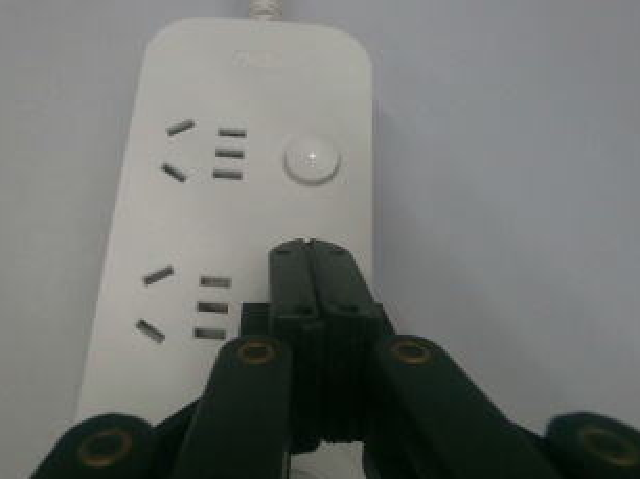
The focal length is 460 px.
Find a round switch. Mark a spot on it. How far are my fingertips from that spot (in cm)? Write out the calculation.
Where the fingertips would meet: at (292, 277), depth ≈ 11.2 cm
Round switch: at (310, 160), depth ≈ 12.2 cm
Forward = object depth − fingertip depth = 12.2 − 11.2 = 1.0 cm
Right of the fingertips ≈ 0.6 cm
Down from the fingertips ≈ -3.1 cm
Straight-line distance = √(forward² + right² + down²) = √(1.0² + 0.6² + (-3.1)²) = 3.3 cm
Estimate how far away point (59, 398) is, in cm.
13.3
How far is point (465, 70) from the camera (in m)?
0.172
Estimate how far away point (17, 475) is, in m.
0.127
